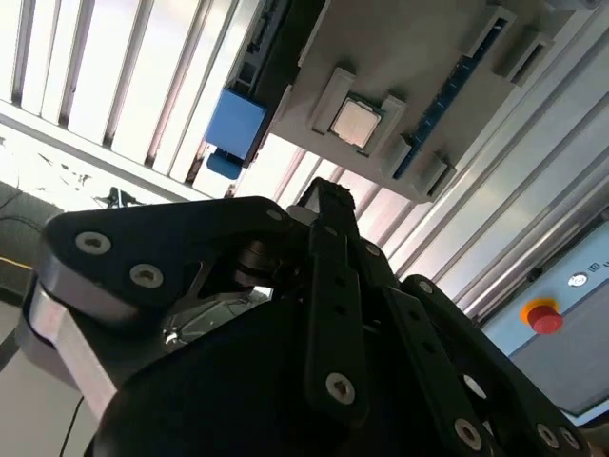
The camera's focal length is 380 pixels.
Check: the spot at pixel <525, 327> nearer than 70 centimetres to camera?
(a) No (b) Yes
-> b
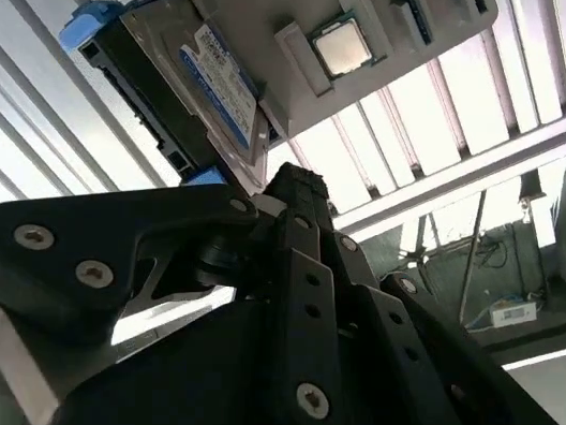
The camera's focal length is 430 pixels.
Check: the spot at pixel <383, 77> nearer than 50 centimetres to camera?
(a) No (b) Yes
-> b
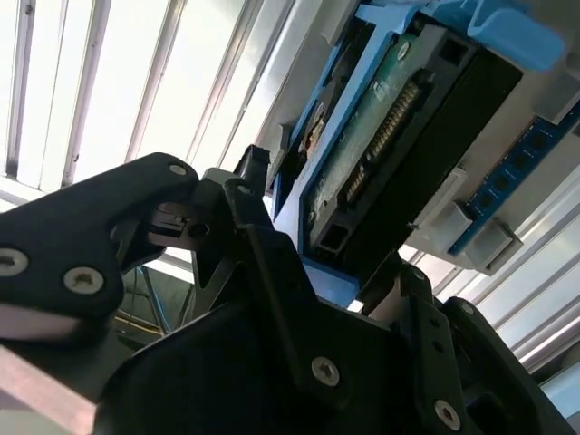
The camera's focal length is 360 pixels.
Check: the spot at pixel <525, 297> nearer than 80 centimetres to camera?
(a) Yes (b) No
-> a
